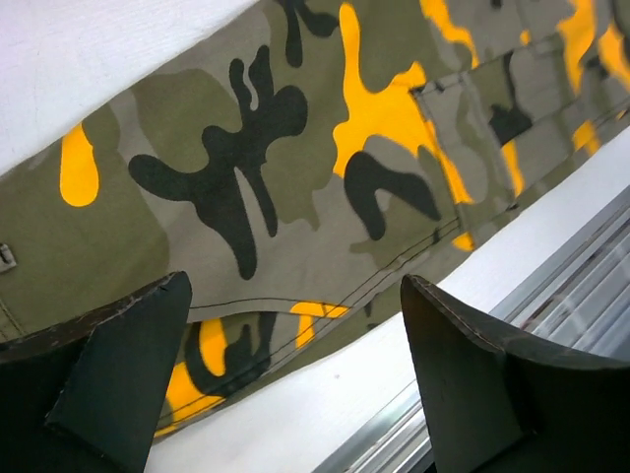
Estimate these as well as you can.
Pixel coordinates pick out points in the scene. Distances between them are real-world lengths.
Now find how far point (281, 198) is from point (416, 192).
They're about 4.3 inches apart.
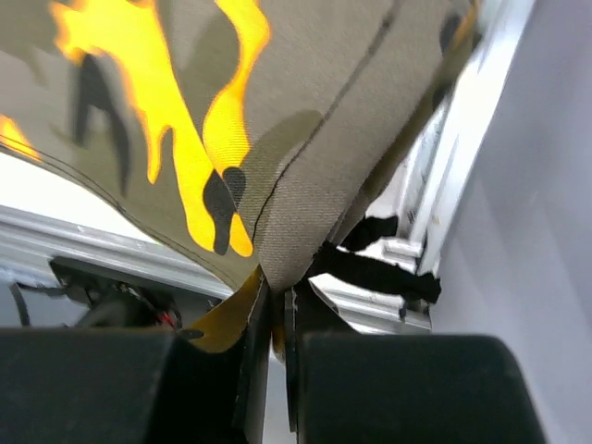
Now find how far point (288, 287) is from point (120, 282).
They're about 11.8 inches apart.
